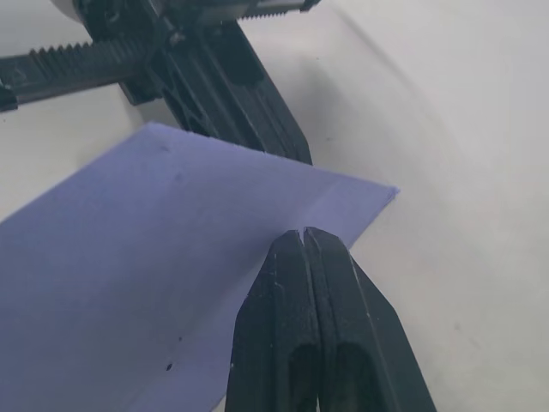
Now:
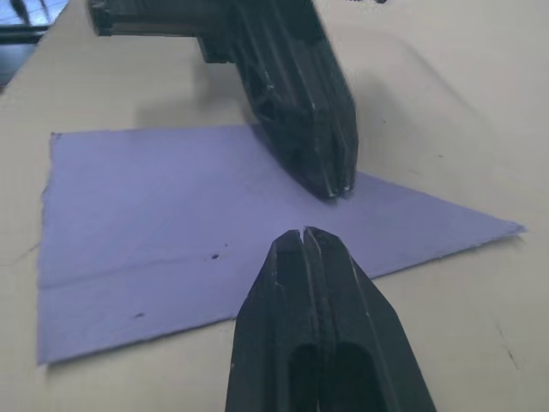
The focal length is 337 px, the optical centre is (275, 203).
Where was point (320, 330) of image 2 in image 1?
on the gripper
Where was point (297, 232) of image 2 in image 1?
on the gripper
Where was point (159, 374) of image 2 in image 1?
out of view
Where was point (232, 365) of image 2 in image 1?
on the gripper
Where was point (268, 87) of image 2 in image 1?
moved
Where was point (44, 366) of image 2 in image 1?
out of view
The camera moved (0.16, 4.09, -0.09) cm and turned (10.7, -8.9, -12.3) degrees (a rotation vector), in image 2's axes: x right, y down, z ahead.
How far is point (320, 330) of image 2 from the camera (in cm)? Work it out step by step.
Same point in image 1: it moves with the camera, so can't triangulate
Estimated depth ≈ 6.1 cm
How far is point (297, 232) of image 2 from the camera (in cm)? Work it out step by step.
Same point in image 1: it moves with the camera, so can't triangulate
Estimated depth ≈ 9.7 cm
